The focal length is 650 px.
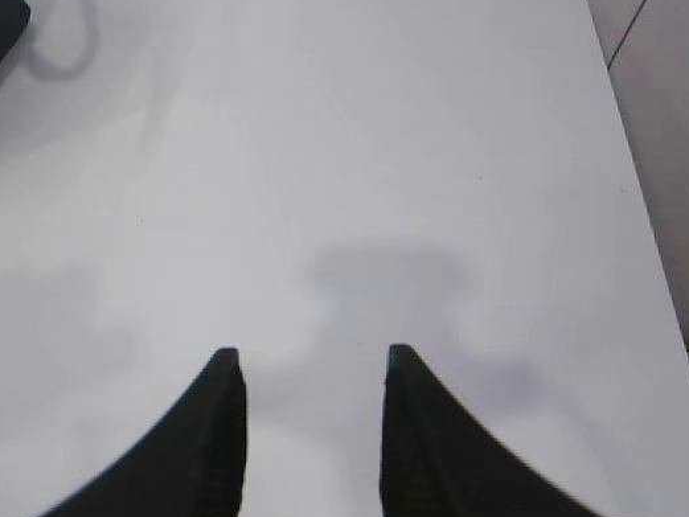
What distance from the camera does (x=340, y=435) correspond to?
0.365m

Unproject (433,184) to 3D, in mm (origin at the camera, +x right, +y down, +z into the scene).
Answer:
(66, -55, 485)

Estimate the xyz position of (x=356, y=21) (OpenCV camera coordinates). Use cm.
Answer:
(1.1, -21.4, 58.7)

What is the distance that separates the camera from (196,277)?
41.1 cm

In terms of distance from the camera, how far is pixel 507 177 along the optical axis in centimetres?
49.9

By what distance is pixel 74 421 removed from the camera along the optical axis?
0.349 metres

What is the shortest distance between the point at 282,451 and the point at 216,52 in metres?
0.341

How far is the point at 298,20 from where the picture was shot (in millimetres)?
578

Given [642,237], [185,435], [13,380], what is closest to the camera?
[185,435]

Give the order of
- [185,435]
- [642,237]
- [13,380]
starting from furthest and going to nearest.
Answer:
[642,237] > [13,380] > [185,435]

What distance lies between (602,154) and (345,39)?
23.5 cm

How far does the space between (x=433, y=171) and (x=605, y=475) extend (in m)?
0.236

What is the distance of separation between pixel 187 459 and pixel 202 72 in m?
0.486

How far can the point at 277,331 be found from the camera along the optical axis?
397mm

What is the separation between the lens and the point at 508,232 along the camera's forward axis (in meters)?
0.468

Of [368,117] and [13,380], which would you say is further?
[368,117]

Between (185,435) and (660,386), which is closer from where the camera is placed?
(185,435)

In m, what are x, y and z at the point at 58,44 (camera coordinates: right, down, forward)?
(-0.231, -0.173, 0.518)

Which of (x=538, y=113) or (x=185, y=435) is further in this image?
(x=538, y=113)

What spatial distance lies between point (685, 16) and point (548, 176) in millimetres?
264

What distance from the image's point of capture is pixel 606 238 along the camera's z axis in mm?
477

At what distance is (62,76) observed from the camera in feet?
1.635

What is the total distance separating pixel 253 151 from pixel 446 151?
149 mm
